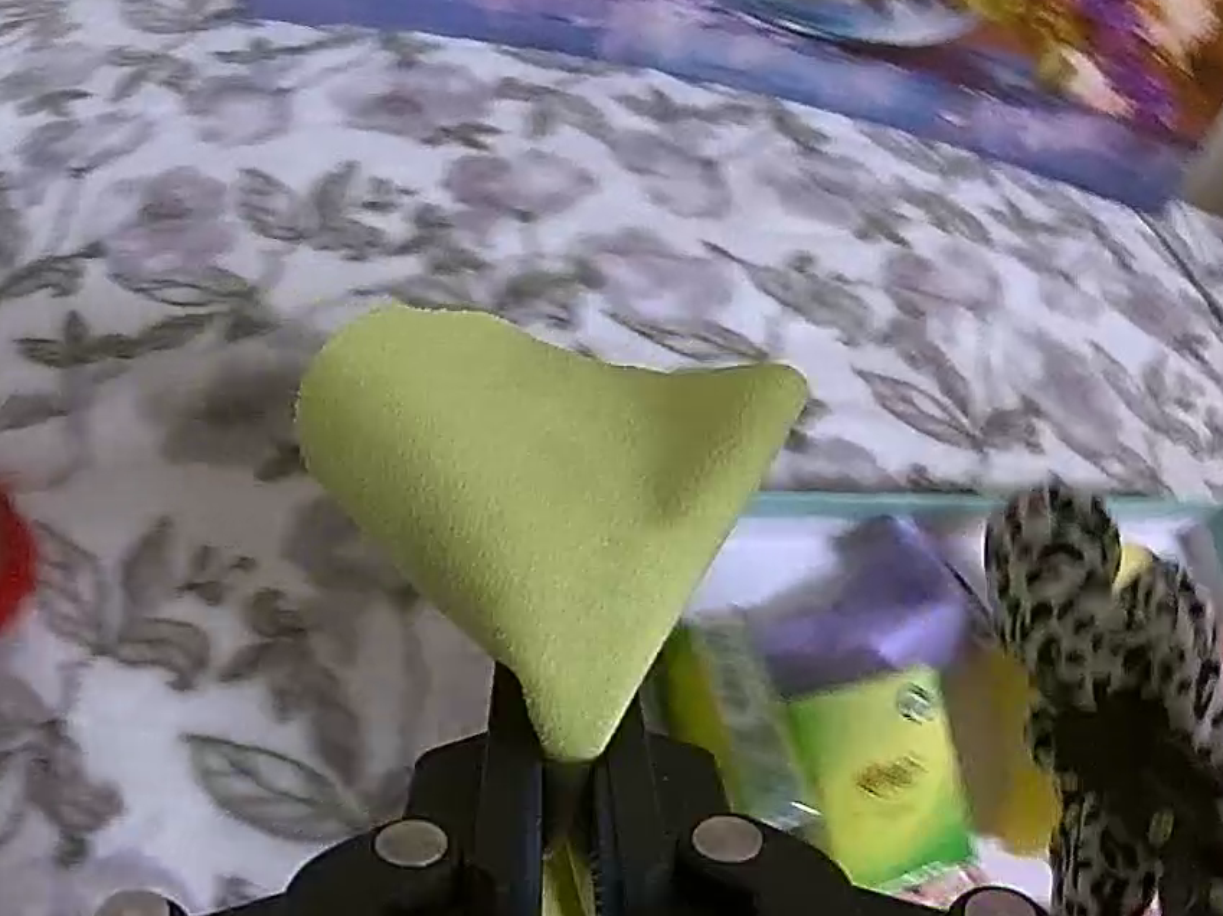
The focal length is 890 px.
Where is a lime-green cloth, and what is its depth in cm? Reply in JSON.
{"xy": [556, 497], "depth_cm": 11.3}
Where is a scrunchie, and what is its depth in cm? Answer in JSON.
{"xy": [1094, 640], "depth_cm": 13.3}
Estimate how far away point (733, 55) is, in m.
0.45
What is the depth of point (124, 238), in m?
0.34
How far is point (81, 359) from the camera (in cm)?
31.0
